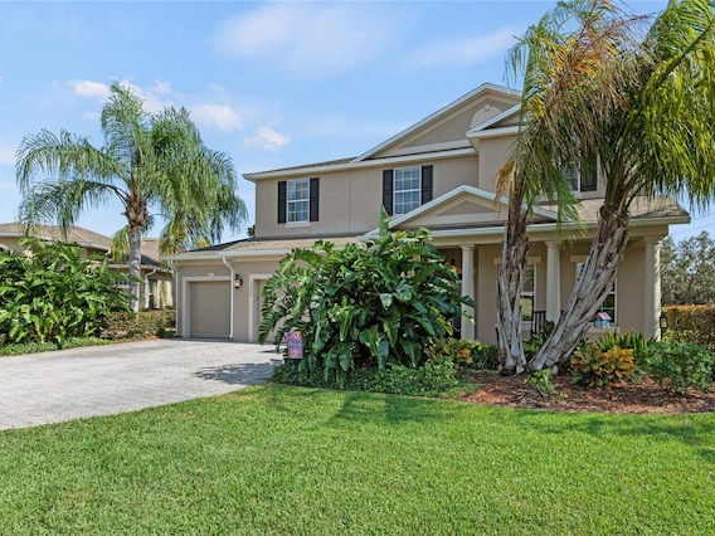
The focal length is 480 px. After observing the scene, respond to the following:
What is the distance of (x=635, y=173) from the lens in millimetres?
7372

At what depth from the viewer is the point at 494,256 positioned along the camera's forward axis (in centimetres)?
1335

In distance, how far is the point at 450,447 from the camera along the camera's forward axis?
4.74 metres

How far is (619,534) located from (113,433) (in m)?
4.96

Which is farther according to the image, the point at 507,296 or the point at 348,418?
the point at 507,296

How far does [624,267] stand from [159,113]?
49.1ft

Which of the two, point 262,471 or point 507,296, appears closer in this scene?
point 262,471

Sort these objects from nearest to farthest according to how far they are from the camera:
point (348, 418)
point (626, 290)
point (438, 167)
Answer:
point (348, 418), point (626, 290), point (438, 167)

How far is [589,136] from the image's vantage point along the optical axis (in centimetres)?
708

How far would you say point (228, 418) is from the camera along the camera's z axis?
5.93m

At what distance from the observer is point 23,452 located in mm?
4753

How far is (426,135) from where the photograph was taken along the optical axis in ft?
52.2

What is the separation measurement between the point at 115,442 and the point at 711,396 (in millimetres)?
7672

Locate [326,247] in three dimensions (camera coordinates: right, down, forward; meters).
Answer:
(-0.58, -0.40, 9.08)

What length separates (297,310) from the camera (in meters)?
8.48

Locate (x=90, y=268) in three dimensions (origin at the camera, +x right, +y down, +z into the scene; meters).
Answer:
(-8.95, 0.02, 16.12)

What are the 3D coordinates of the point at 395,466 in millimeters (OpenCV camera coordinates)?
(342, 1758, 4226)

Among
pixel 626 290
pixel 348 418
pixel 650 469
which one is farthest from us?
pixel 626 290

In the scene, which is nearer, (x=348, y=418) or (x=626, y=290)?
(x=348, y=418)

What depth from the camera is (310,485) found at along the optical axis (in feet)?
12.6

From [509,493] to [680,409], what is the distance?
387cm

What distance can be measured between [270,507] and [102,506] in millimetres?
1241

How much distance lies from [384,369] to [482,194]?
5904 millimetres
